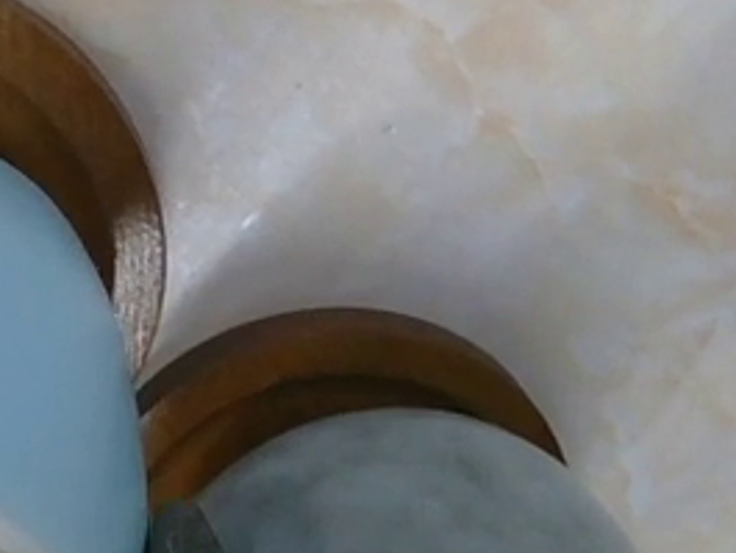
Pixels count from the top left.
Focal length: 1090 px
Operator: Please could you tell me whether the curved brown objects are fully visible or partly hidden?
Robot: They are partly hidden, with only their curved edges showing.
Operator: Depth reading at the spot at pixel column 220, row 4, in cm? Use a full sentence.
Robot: Seen from the camera, the spot at pixel column 220, row 4 lies at a depth of 19.6 cm.
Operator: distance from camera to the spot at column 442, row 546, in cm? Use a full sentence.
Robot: Measured from the camera, the spot at column 442, row 546 is 16.8 cm away.
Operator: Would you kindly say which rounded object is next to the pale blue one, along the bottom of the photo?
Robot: A mottled grey-green rounded object is to the right of the pale blue one.
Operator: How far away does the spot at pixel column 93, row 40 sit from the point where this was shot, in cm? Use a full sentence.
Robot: The depth of the spot at pixel column 93, row 40 is 19.3 cm.
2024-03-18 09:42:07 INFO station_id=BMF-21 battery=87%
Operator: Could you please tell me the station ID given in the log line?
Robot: BMF-21
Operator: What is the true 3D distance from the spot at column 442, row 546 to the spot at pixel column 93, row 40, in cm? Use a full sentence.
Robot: The distance from the spot at column 442, row 546 to the spot at pixel column 93, row 40 is 10.6 cm.
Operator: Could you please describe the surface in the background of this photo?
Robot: It is a pale, glossy surface with a marble-like pattern in cream, white and light tan.
